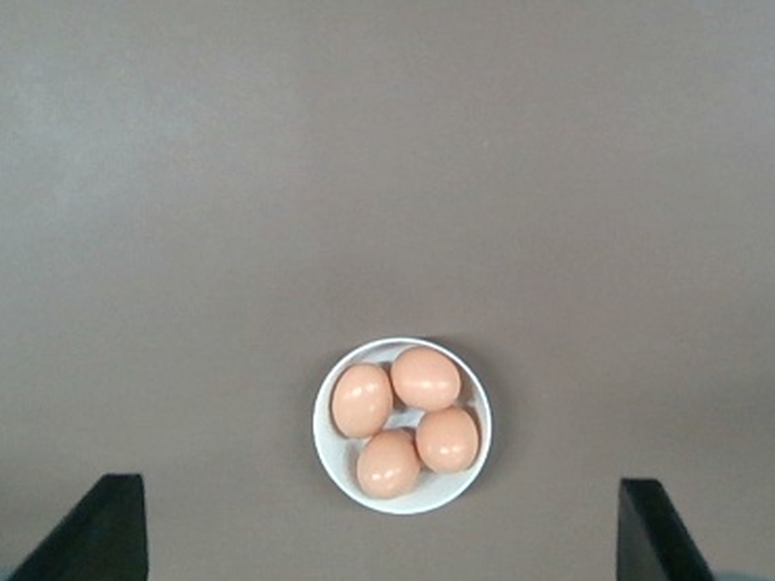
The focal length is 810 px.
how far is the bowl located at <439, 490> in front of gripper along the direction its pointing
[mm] 359
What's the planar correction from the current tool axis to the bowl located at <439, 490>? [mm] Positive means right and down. (13, 176)
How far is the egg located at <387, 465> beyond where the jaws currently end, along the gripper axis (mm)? 353
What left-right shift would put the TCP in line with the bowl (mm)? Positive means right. 13
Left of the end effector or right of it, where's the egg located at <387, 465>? left
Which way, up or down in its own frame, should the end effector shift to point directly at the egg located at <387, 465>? down
